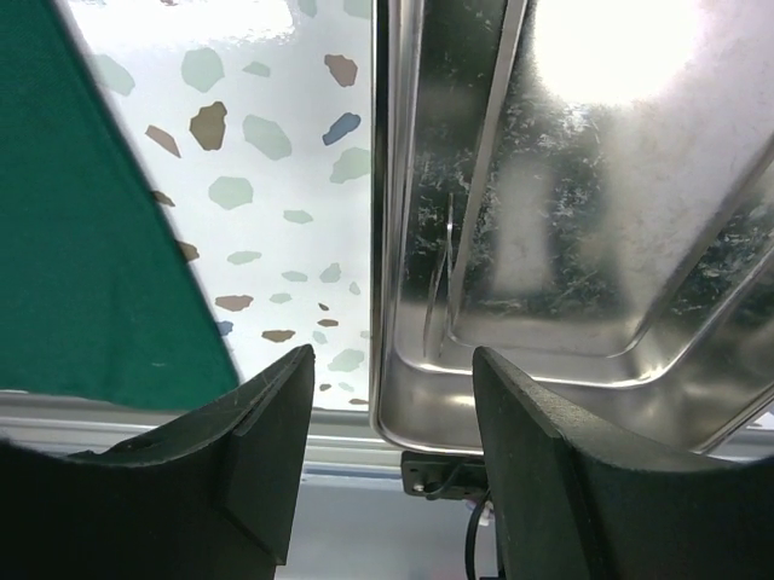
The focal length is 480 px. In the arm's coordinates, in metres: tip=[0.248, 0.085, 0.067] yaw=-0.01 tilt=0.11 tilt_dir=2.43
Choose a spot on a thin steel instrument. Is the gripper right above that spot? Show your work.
Thin steel instrument: at (450, 227)
Where the gripper would land: (405, 234)
Gap right in the picture ~ 0.017 m
Gap up in the picture ~ 0.004 m
Picture right, in the arm's axes = (cos(yaw), sin(yaw)) = (cos(-0.01), sin(-0.01)) = (1.000, -0.010)
Picture up, in the arm's axes = (-sin(yaw), cos(yaw)) = (0.010, 1.000)
Move = gap right * picture right + gap up * picture up = 0.017 * (1.000, -0.010) + 0.004 * (0.010, 1.000) = (0.017, 0.004) m
New position = tip + move = (0.248, 0.085) + (0.017, 0.004) = (0.265, 0.089) m
Length of the move = sqrt(0.017**2 + 0.004**2) = 0.017 m
Lined up (within 0.02 m)? 0.017 < 0.02, so yes
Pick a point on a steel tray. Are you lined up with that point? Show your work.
Steel tray: at (581, 351)
Where the gripper would land: (405, 234)
Gap right in the picture ~ 0.090 m
Gap up in the picture ~ -0.073 m
Picture right, in the arm's axes = (cos(yaw), sin(yaw)) = (cos(-0.01), sin(-0.01)) = (1.000, -0.010)
Picture up, in the arm's axes = (-sin(yaw), cos(yaw)) = (0.010, 1.000)
Move = gap right * picture right + gap up * picture up = 0.090 * (1.000, -0.010) + (-0.073) * (0.010, 1.000) = (0.089, -0.074) m
New position = tip + move = (0.248, 0.085) + (0.089, -0.074) = (0.337, 0.011) m
Length of the move = sqrt(0.089**2 + (-0.074)**2) = 0.116 m
Lined up (within 0.02 m)? 0.116 >= 0.02, so no
